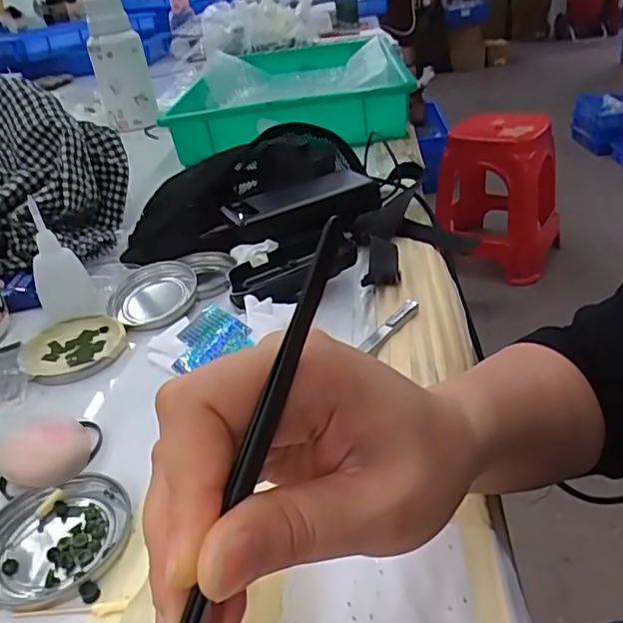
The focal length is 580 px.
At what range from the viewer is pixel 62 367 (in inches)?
17.64

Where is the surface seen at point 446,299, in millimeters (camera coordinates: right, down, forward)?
(109, -10, 470)

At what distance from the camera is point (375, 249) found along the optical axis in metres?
0.494

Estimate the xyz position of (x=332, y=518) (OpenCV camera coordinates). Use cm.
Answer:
(0.5, 5.3, 14.8)

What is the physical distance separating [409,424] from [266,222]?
0.406m

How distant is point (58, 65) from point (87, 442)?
200.5cm

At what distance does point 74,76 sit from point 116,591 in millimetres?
2044

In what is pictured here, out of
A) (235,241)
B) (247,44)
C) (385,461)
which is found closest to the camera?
(385,461)

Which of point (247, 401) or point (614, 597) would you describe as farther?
point (614, 597)

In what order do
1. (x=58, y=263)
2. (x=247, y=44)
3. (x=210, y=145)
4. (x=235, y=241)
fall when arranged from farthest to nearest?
(x=247, y=44), (x=210, y=145), (x=235, y=241), (x=58, y=263)

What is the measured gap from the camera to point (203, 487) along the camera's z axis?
13.6 cm

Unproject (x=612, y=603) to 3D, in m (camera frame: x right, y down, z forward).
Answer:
(0.527, 0.512, 1.018)

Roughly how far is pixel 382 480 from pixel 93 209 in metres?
0.570

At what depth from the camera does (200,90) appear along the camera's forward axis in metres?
1.067

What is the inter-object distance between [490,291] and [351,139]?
1190mm

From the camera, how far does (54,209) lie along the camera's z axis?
0.578 m

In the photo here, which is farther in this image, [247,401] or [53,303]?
[53,303]

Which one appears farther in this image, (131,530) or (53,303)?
(53,303)

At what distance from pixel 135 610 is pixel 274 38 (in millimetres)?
1664

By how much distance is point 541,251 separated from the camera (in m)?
1.993

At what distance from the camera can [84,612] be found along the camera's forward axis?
27.3 centimetres

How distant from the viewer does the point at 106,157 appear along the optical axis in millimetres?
652

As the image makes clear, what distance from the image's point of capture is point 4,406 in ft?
1.351
